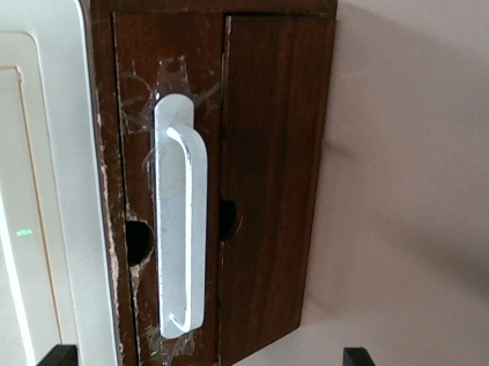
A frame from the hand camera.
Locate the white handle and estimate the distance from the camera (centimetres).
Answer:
<182, 232>, 34.0 cm
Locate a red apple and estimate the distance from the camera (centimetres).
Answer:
There isn't a red apple in this view.
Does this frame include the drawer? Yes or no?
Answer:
Yes.
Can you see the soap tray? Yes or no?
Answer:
No.
